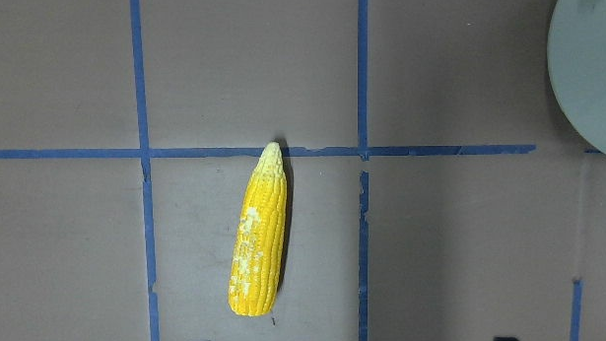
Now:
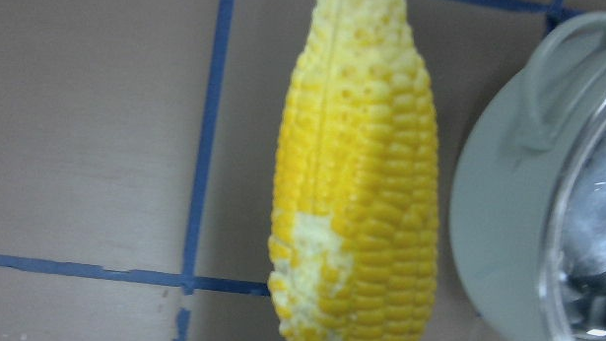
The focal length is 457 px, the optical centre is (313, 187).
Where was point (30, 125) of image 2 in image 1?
[251, 58]
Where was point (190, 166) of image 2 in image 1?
[356, 69]
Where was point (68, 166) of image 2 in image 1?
[278, 82]
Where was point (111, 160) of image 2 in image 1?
[304, 73]
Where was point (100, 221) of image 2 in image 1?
[301, 117]
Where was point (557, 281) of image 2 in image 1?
out of view
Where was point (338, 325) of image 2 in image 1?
moved
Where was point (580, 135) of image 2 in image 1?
out of view
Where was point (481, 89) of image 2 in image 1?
out of view
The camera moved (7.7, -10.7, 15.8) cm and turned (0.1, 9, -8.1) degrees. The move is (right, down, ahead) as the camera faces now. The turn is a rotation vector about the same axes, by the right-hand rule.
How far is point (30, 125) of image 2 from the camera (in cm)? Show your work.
In image 1: (251, 58)
Lens distortion: small
Corrected for the turn = (251, 58) rotated by (-0.1, -9, 8.1) degrees = (196, 42)
Parallax in x = 196 − 30 = 166 px
Pixels from centre = 196 − 313 = -117 px
Depth = (focal length × move right − pixels from centre × move ahead) / parallax = (457 × 7.7 − (-117) × 15.8) / 166 = (3518.9 − (-1848.6)) / 166 = 5367.5 / 166 = 32.3 cm
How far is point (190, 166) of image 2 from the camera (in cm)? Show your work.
In image 1: (356, 69)
Lens distortion: small
Corrected for the turn = (356, 69) rotated by (-0.1, -9, 8.1) degrees = (300, 73)
Parallax in x = 300 − 190 = 110 px
Pixels from centre = 300 − 313 = -13 px
Depth = (focal length × move right − pixels from centre × move ahead) / parallax = (457 × 7.7 − (-13) × 15.8) / 110 = (3518.9 − (-205.4)) / 110 = 3724.3 / 110 = 33.9 cm
